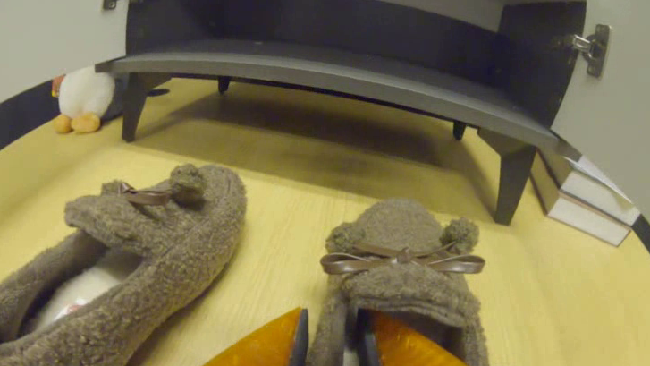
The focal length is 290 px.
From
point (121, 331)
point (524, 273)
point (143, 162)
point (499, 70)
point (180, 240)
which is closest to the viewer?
point (121, 331)

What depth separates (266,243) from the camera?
193 mm

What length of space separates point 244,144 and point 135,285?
235 mm

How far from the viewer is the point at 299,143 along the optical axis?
0.324 m

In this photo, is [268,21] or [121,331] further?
[268,21]

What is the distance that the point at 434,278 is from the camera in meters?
0.105

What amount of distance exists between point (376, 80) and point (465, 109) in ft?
0.226

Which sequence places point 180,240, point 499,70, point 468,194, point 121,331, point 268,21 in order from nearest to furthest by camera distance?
point 121,331 → point 180,240 → point 468,194 → point 499,70 → point 268,21

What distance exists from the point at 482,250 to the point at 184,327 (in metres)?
0.237

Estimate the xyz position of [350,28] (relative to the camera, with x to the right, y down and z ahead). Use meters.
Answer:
(0.041, -0.278, 0.389)

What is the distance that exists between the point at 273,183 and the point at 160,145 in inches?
5.97

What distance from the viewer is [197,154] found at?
278 mm

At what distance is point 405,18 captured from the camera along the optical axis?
36.1 centimetres

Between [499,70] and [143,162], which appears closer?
[143,162]

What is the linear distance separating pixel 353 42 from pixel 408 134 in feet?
0.618

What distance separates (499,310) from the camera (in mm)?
163

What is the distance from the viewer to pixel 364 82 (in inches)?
7.47

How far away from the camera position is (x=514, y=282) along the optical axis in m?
0.188

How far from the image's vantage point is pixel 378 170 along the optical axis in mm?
302

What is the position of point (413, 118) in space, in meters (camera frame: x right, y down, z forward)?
(0.155, -0.130, 0.476)

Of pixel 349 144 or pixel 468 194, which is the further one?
pixel 349 144

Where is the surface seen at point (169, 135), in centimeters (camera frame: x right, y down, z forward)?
(-18.7, -6.7, 30.4)

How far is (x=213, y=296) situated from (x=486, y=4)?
0.544 m
